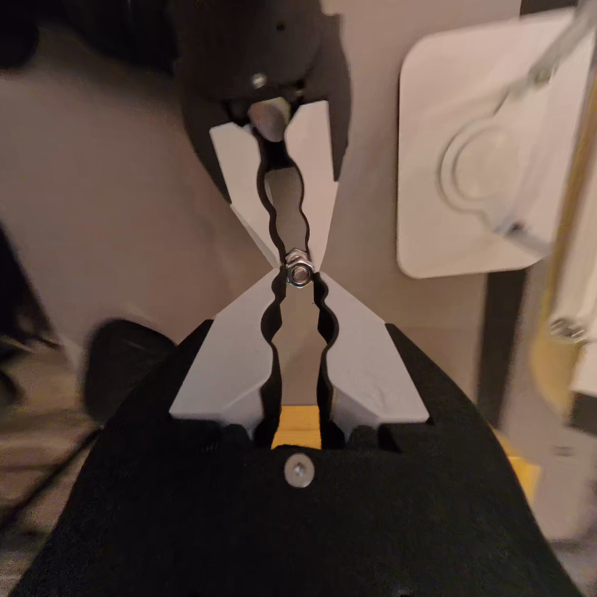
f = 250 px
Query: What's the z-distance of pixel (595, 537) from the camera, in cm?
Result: About 73.1 cm.
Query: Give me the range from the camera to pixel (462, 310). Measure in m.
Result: About 0.313 m.
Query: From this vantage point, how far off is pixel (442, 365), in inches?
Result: About 13.4 in.
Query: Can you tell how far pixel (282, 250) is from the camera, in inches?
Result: About 6.9 in.
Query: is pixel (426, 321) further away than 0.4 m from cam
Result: No.
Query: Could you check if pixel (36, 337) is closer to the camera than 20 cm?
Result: No.
